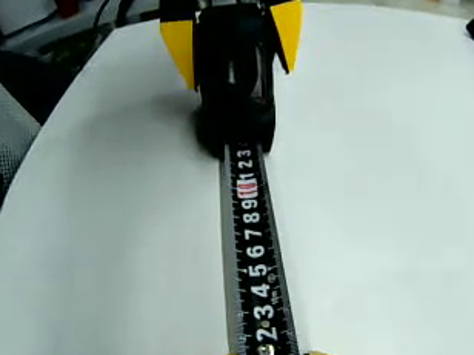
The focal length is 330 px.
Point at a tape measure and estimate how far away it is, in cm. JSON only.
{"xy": [260, 317], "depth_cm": 12.8}
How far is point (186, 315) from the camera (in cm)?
14.2
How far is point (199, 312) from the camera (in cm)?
14.3
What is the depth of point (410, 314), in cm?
13.8
